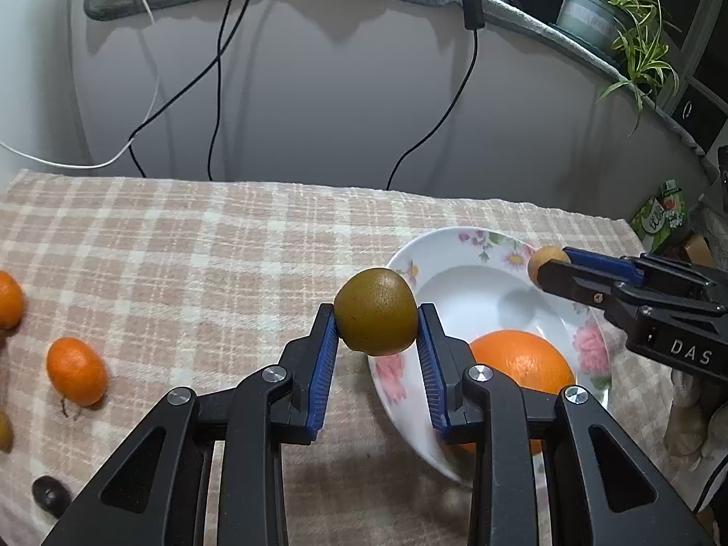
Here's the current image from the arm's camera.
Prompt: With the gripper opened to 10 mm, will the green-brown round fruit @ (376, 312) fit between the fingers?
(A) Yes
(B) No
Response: B

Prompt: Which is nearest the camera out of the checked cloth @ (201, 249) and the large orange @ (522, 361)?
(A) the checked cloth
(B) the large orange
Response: B

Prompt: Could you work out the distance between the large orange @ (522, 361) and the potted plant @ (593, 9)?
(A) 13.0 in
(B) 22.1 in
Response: B

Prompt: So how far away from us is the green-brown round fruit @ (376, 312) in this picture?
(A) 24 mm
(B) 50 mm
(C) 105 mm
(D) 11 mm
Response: C

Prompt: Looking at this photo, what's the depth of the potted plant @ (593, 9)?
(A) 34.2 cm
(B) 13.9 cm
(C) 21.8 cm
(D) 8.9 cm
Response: A

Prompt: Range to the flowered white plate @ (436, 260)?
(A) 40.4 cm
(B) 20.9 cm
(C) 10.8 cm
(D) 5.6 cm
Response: B

